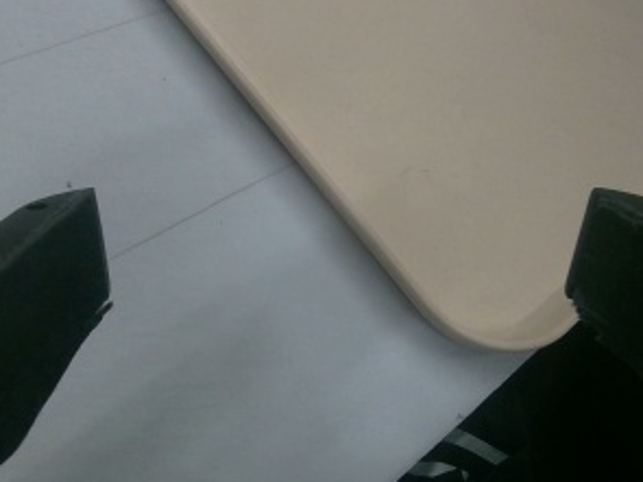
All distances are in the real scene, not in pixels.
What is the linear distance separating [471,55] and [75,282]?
202 millimetres

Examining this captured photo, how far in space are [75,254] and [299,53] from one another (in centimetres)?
15.1

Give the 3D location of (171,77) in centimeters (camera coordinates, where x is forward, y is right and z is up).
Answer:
(18.9, -6.1, 6.6)

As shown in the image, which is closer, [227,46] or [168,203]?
[168,203]

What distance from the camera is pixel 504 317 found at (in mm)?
172

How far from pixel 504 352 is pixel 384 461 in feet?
0.177

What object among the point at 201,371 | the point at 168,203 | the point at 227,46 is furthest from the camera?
the point at 227,46

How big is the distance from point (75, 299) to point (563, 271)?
0.171 meters

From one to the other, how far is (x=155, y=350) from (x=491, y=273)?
12.2 centimetres

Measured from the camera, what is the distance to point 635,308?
2.99 inches

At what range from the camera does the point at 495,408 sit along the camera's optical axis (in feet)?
0.533

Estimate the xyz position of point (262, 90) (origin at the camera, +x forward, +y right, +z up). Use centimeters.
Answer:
(18.7, -2.3, 5.9)

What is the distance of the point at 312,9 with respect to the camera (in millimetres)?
211

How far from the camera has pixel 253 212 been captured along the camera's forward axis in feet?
0.570

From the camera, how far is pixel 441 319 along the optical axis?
16.0 centimetres

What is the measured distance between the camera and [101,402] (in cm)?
13.9

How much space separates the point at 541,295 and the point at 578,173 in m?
0.062

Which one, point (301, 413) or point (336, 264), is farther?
point (336, 264)

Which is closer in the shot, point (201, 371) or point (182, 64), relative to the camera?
point (201, 371)

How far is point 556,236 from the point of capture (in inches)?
7.47

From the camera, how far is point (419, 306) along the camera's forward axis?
6.49 inches

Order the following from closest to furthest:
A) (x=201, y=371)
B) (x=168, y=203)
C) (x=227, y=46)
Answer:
(x=201, y=371) < (x=168, y=203) < (x=227, y=46)

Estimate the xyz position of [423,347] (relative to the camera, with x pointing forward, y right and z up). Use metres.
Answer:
(0.166, 0.036, -0.037)
